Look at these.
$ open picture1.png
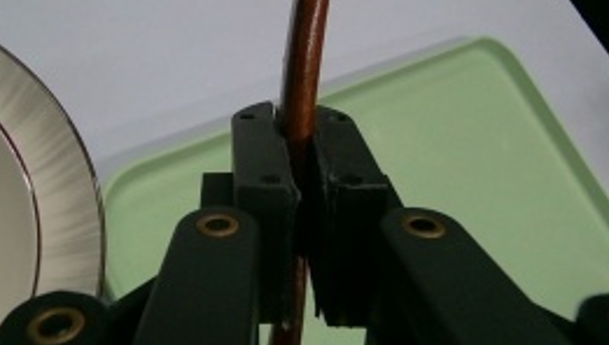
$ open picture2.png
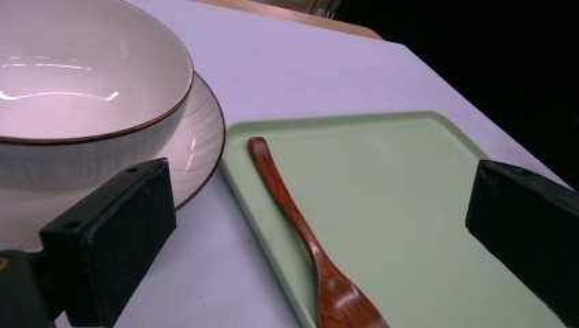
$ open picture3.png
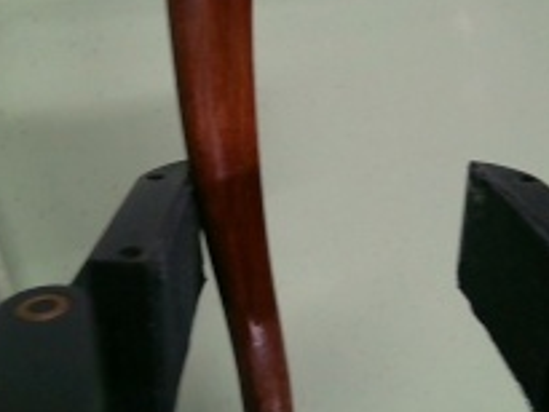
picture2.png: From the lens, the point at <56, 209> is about 0.147m away.
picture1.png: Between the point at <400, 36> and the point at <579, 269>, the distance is 0.213m.
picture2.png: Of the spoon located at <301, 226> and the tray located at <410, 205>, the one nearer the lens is the spoon.
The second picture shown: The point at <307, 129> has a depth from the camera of 0.287m.
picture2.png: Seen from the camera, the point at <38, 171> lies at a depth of 0.104m.
